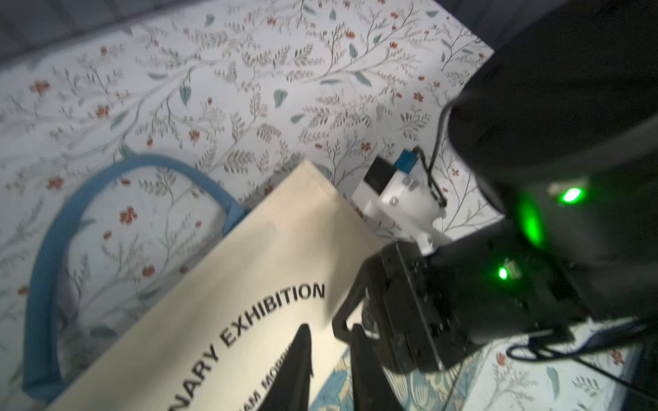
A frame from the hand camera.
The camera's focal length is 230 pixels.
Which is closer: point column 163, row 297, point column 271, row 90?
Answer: point column 163, row 297
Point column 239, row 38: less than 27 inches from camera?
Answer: yes
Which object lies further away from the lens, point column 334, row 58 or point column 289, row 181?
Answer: point column 334, row 58
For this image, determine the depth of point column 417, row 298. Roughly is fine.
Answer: 5 inches
